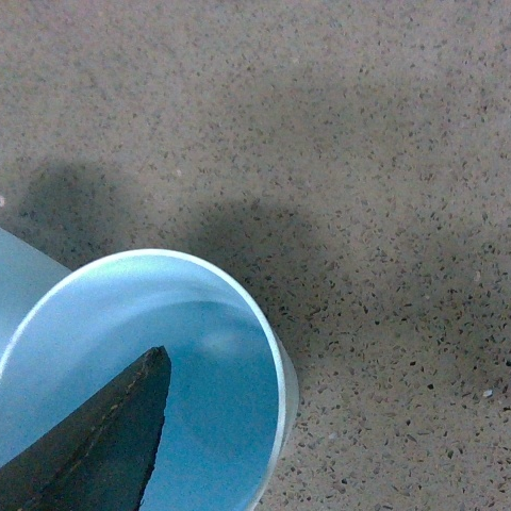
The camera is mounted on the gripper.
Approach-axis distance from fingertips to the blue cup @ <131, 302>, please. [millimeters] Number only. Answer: 41
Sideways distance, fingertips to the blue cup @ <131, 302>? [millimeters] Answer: 63 left
